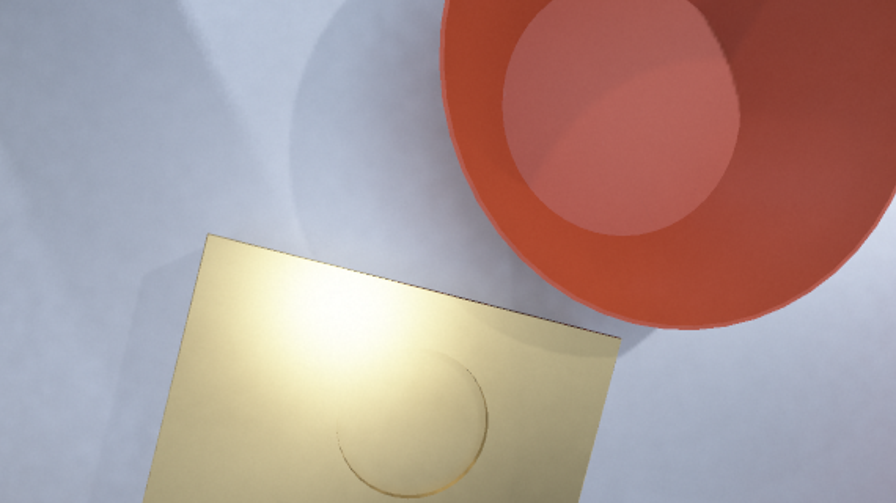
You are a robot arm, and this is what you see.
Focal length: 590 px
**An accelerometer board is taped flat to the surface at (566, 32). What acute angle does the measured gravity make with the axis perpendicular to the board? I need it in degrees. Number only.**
0

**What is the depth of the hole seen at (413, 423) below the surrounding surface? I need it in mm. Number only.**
3

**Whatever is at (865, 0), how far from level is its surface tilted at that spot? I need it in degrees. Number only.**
58

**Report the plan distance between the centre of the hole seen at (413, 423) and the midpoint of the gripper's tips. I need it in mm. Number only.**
10

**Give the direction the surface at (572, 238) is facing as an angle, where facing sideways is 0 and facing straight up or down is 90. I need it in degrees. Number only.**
37

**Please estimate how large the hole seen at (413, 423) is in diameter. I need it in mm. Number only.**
52

